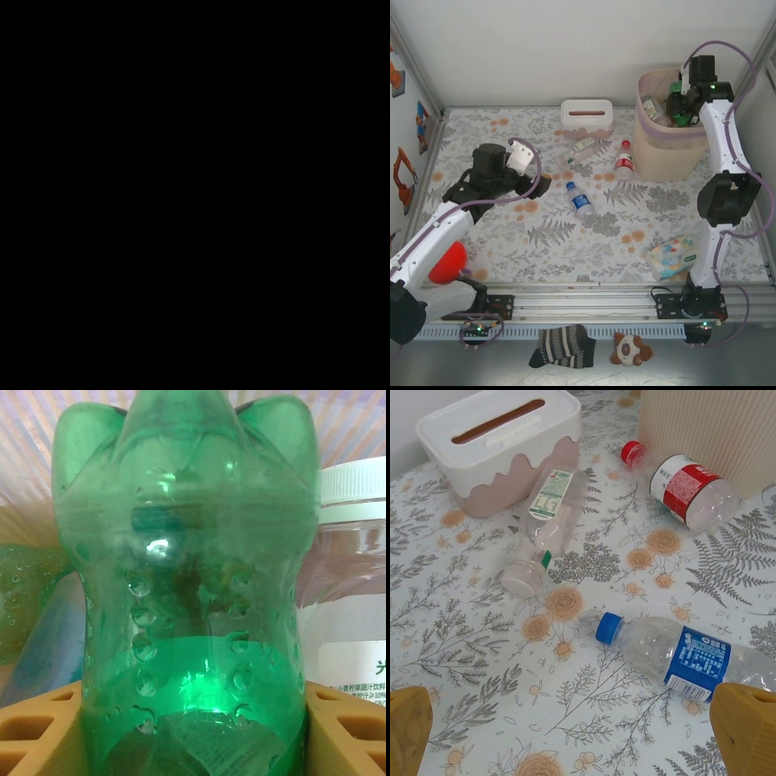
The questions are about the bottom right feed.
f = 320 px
Where do I need to move, side to side and up and down, to be pointing at the red-capped bottle at (x=685, y=487), in millimetres? No need to be exact. -> right by 129 mm and up by 18 mm
remaining end effector advance to the blue-capped bottle at (x=688, y=654), in millimetres? No need to be exact. -> about 143 mm
What's the vertical misalignment between the gripper heading and the tissue box at (x=498, y=438), seen in the wrist cam, in millimetres? No need to be exact. -> up by 67 mm
